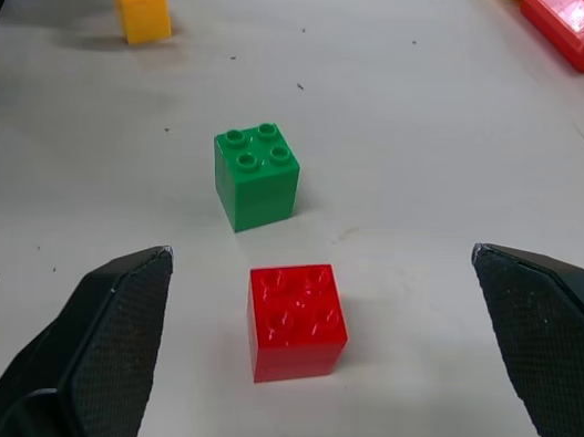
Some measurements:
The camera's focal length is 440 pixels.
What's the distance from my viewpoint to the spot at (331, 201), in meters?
0.231
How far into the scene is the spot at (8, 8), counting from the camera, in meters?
0.294
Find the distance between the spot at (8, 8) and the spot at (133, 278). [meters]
0.316
